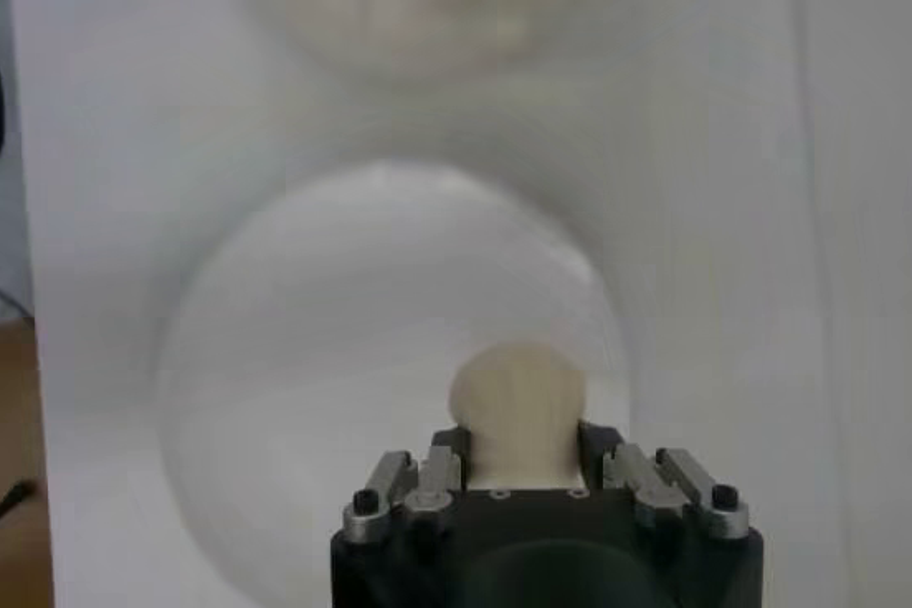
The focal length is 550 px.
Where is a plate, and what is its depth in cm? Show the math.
Pixel: (334, 347)
Edge pixels: (170, 480), (572, 241)
Apparent span = √((572 − 170)² + (480 − 241)²) = 468 px
Actual span ≈ 30.4 cm
Distance from the camera = focal length × actual span / apparent span = 550 × 30.4 / 468 = 35.7 cm
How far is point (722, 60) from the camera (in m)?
0.458
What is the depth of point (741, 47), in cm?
46.2
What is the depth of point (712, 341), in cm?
44.7
